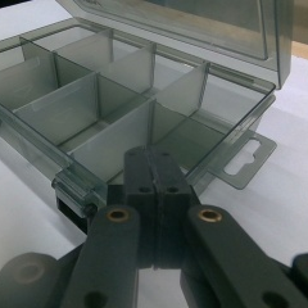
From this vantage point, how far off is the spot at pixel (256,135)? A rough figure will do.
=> Looks like 8 inches.
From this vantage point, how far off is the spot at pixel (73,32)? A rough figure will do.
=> Looks like 10 inches.
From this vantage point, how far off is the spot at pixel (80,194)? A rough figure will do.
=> Looks like 5 inches.
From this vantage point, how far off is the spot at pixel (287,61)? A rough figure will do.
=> Looks like 6 inches.
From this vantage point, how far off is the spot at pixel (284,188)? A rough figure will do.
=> Looks like 7 inches.
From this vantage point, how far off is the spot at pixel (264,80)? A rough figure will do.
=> Looks like 7 inches.
